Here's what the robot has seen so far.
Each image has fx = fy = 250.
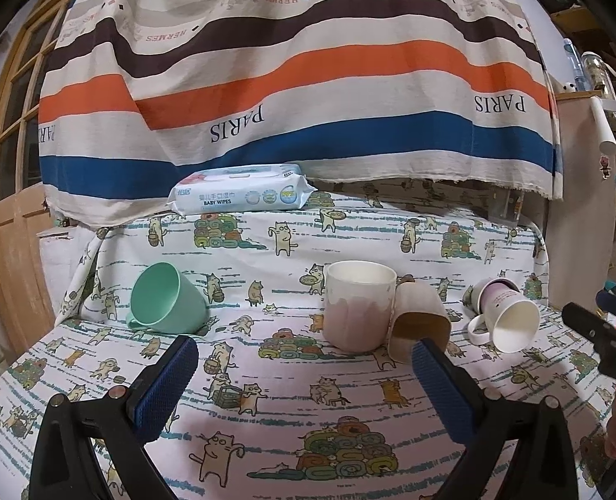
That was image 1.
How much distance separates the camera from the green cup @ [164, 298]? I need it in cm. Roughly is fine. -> 32 cm.
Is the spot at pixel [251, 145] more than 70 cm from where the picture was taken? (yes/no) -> No.
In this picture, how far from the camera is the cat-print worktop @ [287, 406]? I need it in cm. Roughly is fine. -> 20 cm.
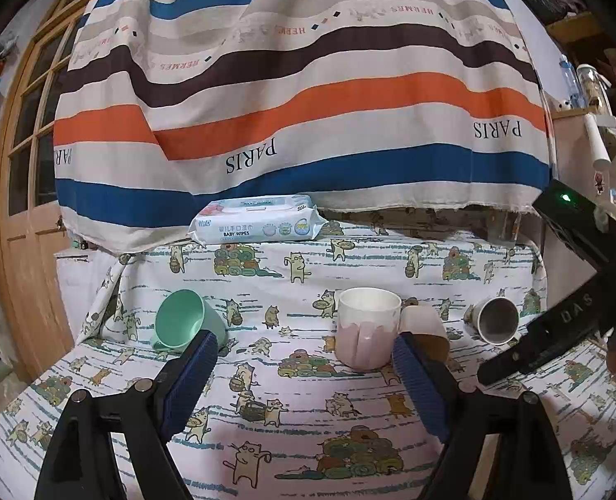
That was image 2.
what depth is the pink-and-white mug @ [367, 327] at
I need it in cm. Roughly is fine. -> 28 cm.
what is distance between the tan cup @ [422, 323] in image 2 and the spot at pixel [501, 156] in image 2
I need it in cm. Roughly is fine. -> 38 cm.
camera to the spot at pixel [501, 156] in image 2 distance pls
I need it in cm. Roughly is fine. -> 37 cm.
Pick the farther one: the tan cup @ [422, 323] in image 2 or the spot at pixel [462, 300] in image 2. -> The spot at pixel [462, 300] in image 2.
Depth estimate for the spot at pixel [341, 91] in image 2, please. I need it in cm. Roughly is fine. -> 38 cm.
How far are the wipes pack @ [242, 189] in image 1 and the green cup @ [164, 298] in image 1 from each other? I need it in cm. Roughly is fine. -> 19 cm.
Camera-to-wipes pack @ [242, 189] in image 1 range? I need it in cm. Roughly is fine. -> 34 cm.
